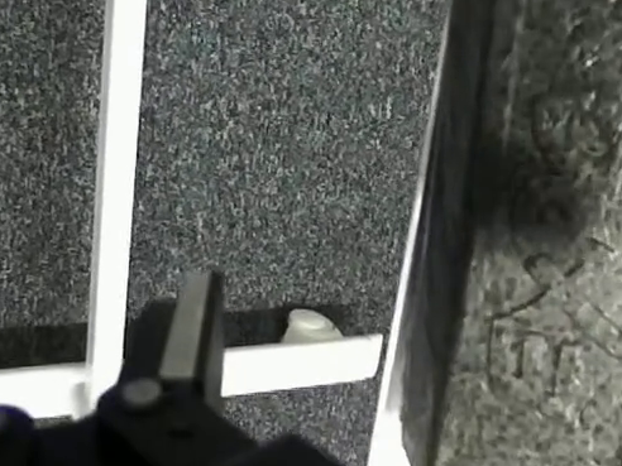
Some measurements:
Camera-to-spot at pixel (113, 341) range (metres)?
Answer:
0.894
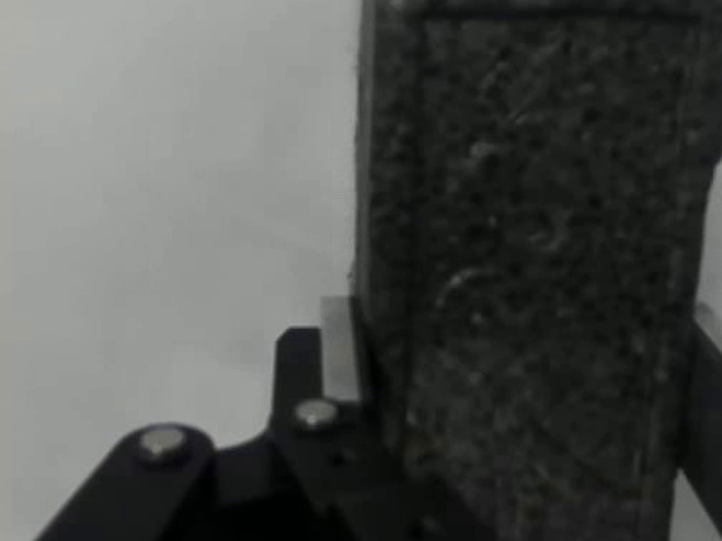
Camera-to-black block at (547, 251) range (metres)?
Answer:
0.142
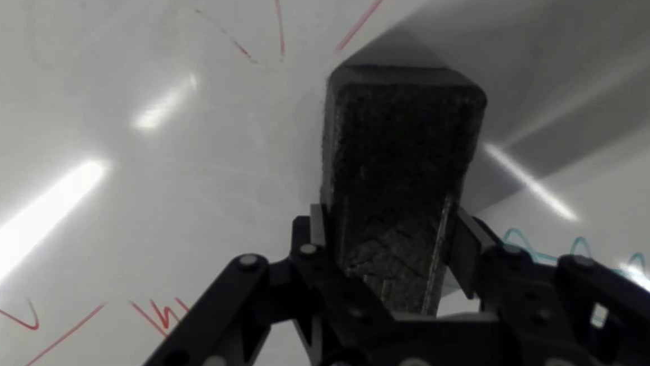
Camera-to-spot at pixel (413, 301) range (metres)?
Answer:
0.151
